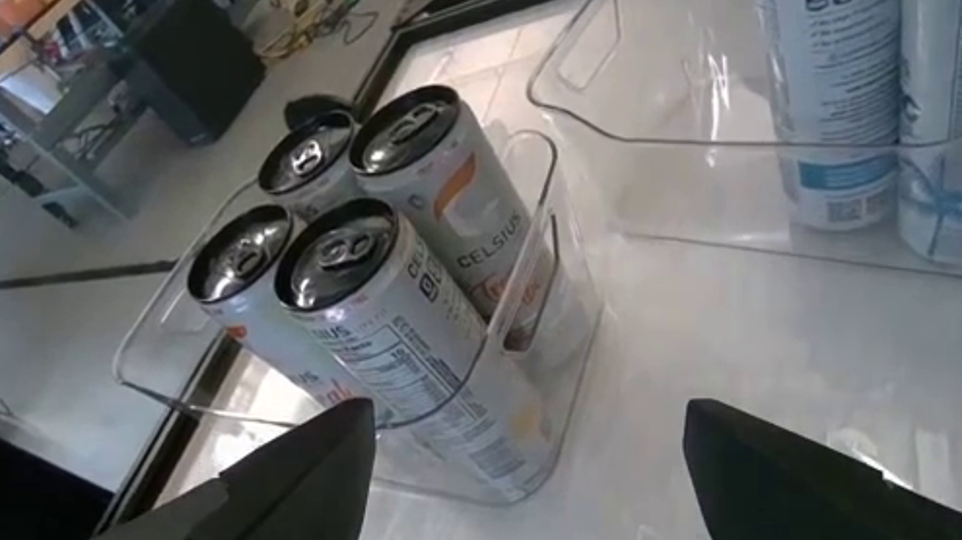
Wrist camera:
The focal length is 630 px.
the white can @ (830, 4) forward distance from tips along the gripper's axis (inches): 6.2
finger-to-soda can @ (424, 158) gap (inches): 6.3
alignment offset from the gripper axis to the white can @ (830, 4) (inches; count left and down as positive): [-4.6, -3.4]
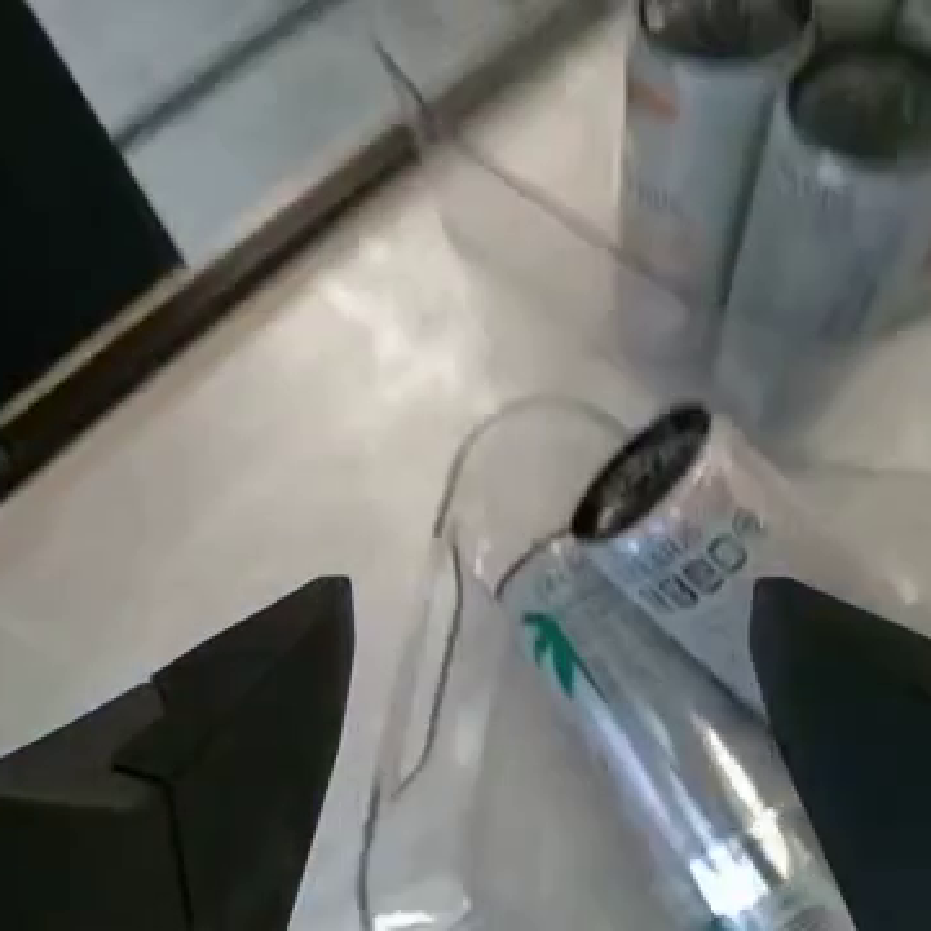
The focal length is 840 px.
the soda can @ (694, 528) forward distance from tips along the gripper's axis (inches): 3.9
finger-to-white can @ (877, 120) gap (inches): 7.4
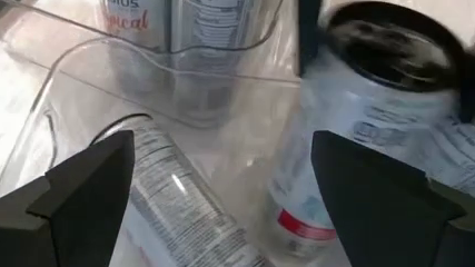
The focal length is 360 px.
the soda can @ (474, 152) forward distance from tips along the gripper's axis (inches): 0.9
